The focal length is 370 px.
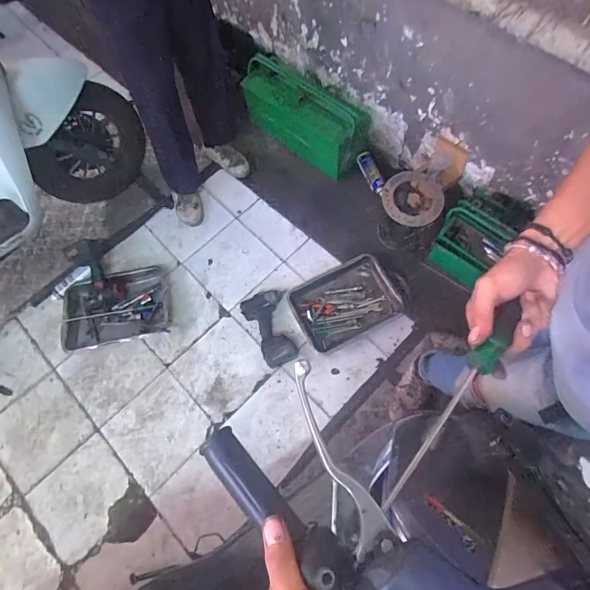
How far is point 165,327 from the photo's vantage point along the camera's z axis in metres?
1.476

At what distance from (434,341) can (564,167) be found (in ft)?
2.290

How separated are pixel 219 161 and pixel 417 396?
1271 mm

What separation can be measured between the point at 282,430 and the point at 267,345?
0.984ft

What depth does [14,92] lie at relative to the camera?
1.121 m

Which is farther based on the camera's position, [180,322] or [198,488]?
[180,322]

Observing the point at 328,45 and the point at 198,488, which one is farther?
the point at 328,45

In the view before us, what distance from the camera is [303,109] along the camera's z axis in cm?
146.5

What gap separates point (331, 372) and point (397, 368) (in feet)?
0.791

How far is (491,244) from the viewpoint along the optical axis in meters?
1.246

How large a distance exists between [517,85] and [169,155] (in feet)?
4.493

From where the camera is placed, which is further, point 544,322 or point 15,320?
point 15,320

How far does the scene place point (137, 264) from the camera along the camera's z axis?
1.566m

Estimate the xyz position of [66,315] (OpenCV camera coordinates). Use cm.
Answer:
(-86.9, 7.4, 148.4)

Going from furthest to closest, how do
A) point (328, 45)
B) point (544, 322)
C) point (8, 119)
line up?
point (328, 45) > point (8, 119) > point (544, 322)

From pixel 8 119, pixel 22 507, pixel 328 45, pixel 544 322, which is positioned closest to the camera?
pixel 544 322

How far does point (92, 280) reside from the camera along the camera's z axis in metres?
1.515

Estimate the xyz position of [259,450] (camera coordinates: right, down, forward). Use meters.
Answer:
(-0.119, 0.529, 1.303)

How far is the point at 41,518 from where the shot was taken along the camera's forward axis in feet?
4.275

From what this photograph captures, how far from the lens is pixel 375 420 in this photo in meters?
1.306

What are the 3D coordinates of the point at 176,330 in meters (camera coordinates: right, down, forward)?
(-0.453, 0.136, 1.473)

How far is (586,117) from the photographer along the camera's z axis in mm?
975

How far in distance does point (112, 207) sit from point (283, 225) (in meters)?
0.776
